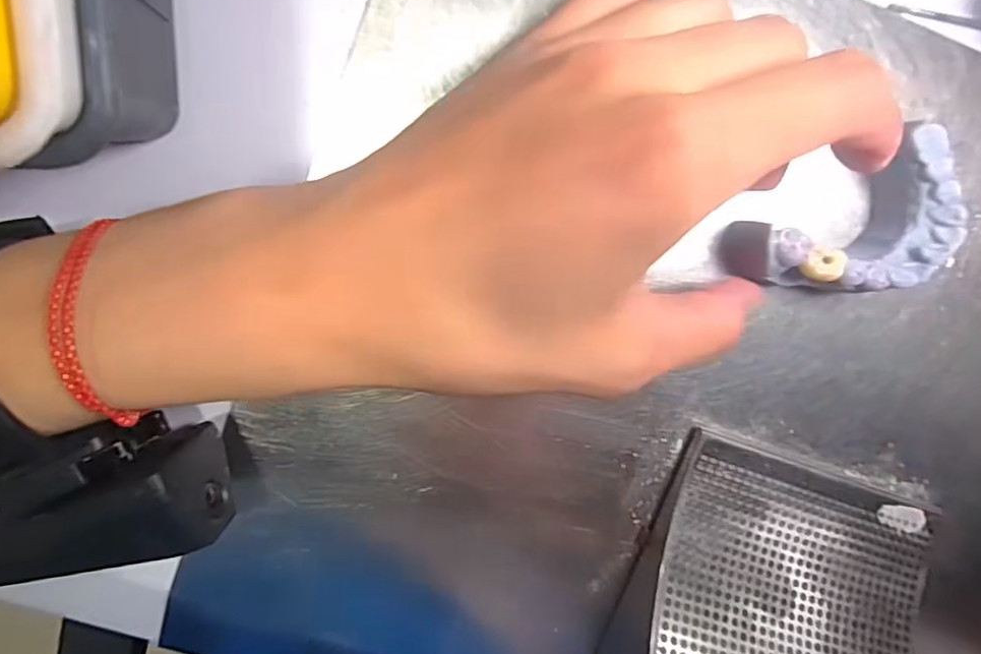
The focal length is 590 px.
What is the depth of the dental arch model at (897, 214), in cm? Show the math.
Endpoints: (726, 274), (951, 147)
True size ≈ 8.1 cm
Size in the image = √((951 − 726)² + (274 − 147)²) = 258 px
Distance from the camera = focal length × true size ÷ size in the image = 590 × 8.1 ÷ 258 = 18.5 cm
